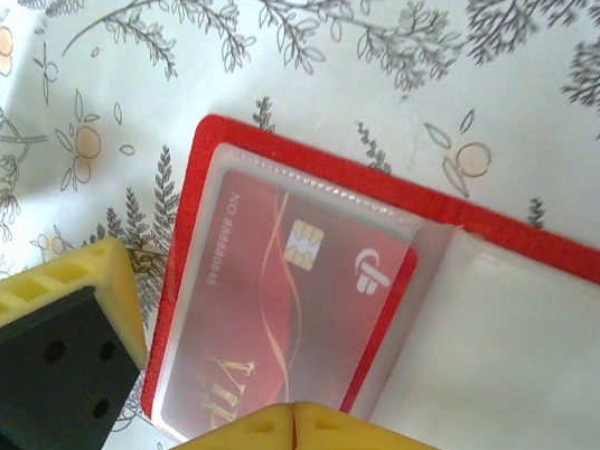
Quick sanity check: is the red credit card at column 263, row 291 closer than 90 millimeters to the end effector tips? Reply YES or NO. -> YES
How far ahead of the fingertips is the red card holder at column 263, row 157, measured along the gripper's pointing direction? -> 5.2 centimeters
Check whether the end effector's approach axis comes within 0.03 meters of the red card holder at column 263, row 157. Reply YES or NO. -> NO
